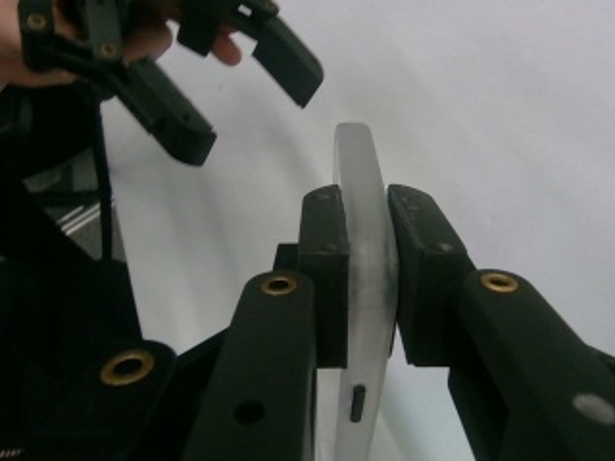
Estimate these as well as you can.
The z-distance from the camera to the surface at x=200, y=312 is 30 centimetres.
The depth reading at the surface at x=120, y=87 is 16 centimetres.
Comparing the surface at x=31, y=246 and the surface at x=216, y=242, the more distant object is the surface at x=31, y=246.
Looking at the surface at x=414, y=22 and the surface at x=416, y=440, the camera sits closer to the surface at x=416, y=440.
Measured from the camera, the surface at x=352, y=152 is 12 centimetres away.
